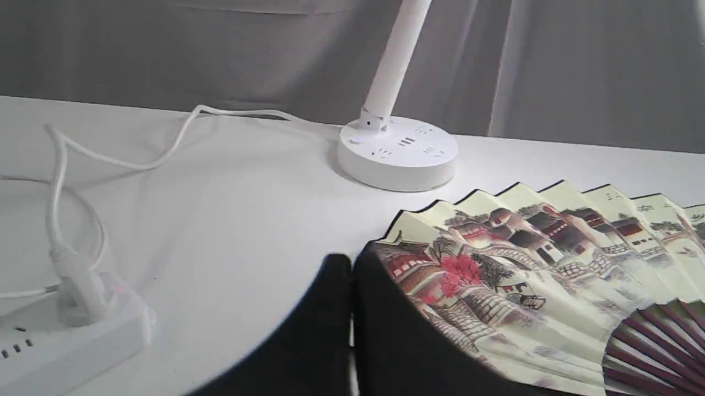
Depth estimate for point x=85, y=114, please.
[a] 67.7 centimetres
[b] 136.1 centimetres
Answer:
[a]
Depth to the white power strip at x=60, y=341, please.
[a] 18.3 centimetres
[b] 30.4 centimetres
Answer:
[b]
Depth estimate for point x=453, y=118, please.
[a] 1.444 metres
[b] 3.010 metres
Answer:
[a]
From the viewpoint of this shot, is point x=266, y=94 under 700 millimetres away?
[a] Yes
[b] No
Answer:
[b]
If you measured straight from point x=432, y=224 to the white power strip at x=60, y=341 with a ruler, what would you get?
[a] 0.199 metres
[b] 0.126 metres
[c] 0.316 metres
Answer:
[c]
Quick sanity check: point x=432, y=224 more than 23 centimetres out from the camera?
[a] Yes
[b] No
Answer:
[a]
